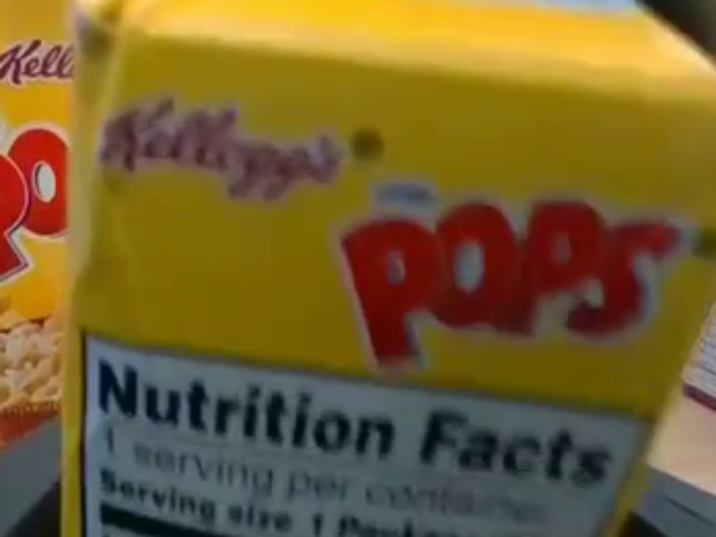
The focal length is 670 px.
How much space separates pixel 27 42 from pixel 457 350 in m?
0.132

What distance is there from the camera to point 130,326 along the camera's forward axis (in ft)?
0.151

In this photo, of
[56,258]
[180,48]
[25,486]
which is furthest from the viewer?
[56,258]

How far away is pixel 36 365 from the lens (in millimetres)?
164

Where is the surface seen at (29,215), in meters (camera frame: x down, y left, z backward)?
(-0.013, 0.079, -0.150)

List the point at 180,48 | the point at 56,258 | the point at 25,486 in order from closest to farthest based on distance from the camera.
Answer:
the point at 180,48 → the point at 25,486 → the point at 56,258

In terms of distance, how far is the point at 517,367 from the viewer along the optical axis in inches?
1.89

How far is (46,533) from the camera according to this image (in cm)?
6.2

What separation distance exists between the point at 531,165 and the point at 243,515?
0.033 metres

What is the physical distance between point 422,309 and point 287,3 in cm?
2.2

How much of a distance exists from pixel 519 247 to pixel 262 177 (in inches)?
0.68

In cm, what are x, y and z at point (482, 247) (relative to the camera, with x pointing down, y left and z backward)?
(-0.1, -0.8, -4.5)

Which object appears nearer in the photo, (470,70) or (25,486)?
(470,70)

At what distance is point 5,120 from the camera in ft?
0.461

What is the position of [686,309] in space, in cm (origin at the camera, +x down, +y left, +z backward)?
(0.3, -2.1, -4.7)

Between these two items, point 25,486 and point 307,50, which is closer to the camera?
point 307,50

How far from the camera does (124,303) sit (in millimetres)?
46

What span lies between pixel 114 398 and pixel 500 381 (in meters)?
0.028

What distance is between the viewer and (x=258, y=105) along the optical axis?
42 millimetres

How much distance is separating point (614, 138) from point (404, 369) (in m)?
0.019

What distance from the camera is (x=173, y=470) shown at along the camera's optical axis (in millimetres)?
50

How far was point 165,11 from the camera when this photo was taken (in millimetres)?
41
